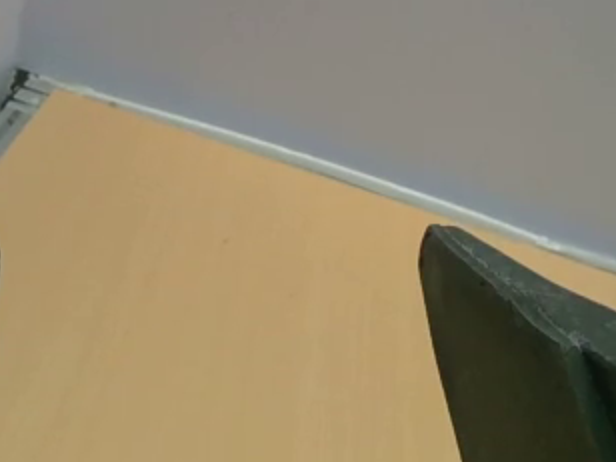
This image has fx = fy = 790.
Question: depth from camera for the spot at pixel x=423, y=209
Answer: 82.3 cm

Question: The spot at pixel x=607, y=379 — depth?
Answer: 8.2 cm

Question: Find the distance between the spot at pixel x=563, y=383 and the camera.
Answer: 9.0 cm

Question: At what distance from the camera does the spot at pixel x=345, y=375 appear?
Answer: 60.8 cm

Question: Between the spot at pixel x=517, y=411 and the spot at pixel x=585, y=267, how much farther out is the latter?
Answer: 74.8 cm

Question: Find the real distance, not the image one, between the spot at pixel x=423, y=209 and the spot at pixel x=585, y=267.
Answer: 18.4 cm

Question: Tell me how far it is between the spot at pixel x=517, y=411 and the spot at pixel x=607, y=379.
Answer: 2.5 cm

